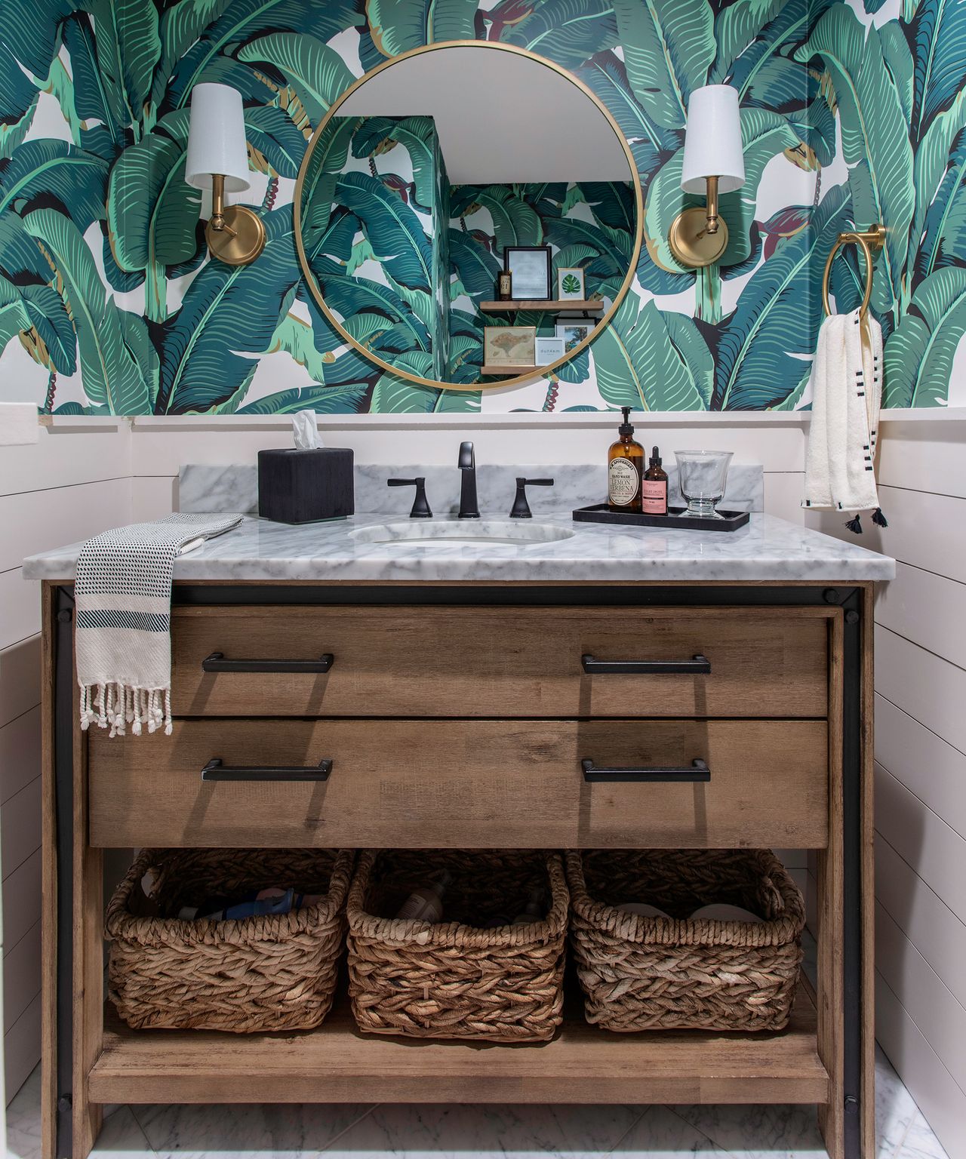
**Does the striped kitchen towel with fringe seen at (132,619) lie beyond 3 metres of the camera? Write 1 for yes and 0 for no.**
0

